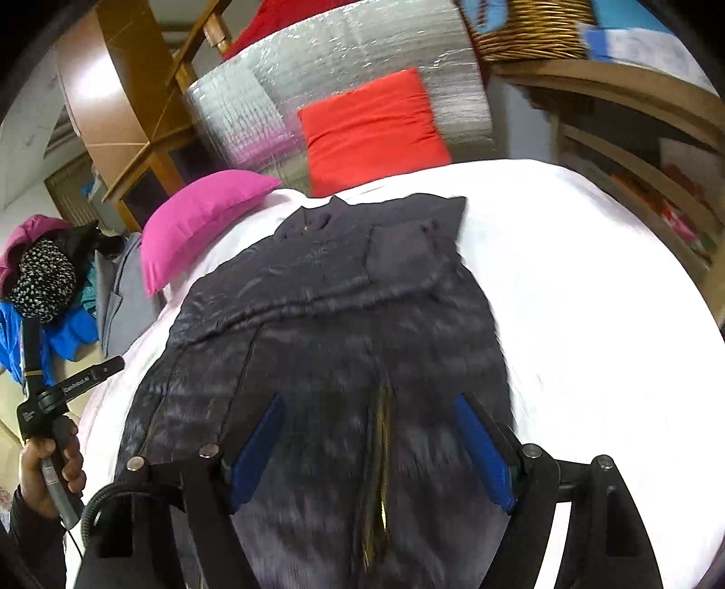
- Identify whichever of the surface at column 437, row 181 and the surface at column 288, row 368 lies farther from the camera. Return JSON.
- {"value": "surface at column 437, row 181"}
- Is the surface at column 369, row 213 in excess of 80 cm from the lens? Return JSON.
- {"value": false}
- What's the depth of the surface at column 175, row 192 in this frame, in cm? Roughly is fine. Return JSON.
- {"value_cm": 76}
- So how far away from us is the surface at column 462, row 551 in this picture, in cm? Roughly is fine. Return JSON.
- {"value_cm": 11}
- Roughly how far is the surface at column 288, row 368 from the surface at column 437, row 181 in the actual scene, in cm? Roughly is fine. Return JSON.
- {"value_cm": 46}
